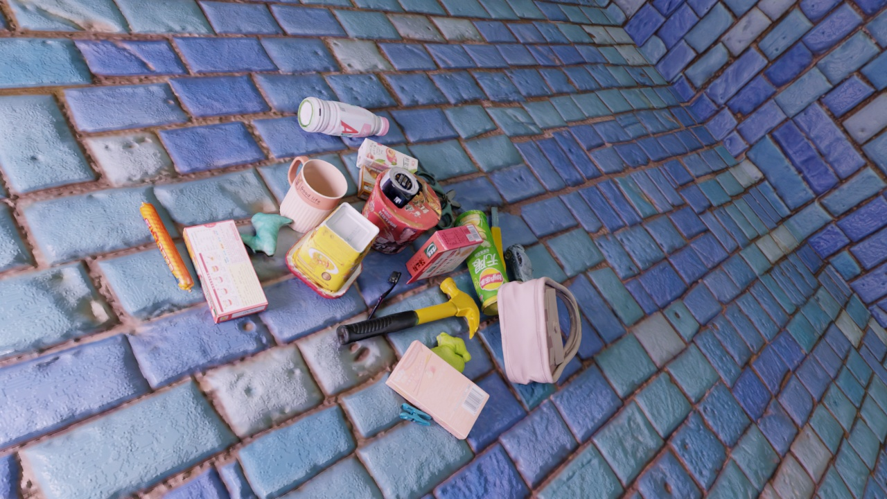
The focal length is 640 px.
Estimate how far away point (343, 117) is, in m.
1.267
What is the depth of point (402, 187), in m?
1.103
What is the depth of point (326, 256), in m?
0.985
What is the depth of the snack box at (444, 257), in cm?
118.3
